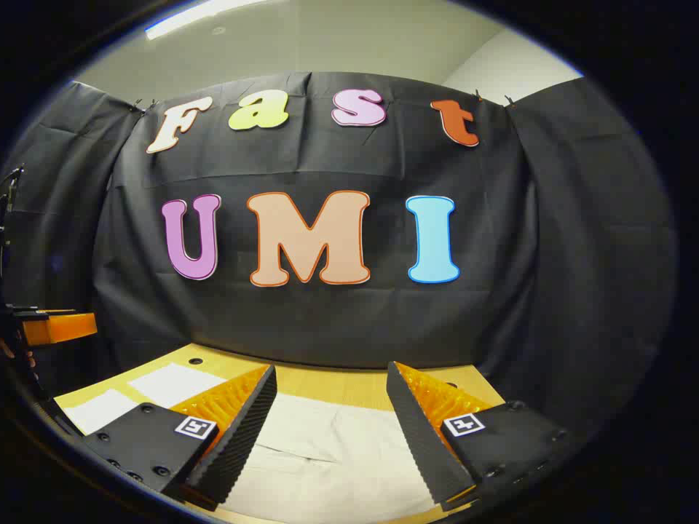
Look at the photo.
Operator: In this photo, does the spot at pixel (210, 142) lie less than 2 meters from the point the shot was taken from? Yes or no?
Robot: Yes
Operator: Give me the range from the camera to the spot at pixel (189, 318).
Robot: Roughly 0.71 meters
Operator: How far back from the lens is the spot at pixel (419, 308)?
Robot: Roughly 0.68 meters
